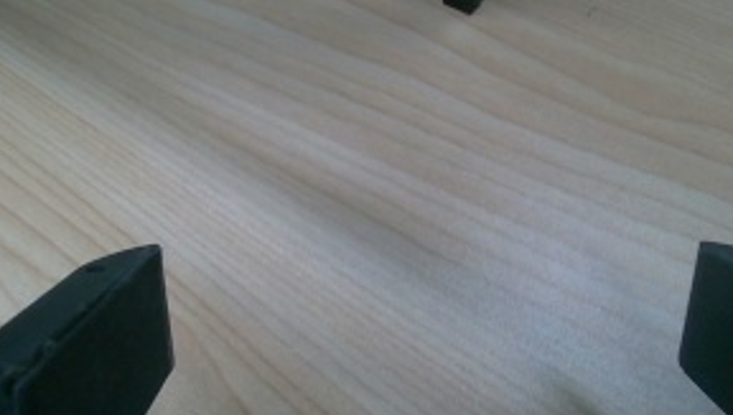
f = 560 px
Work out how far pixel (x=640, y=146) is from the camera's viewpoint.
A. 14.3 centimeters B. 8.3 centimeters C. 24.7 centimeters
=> A
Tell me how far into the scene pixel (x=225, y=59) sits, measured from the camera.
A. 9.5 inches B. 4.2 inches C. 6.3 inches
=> C
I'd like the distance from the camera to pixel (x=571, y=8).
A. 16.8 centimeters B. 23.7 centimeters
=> A
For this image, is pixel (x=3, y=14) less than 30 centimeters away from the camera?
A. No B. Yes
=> B
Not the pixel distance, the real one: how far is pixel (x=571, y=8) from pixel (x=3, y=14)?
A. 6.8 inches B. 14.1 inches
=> A
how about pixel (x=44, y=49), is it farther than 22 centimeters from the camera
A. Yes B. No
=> B
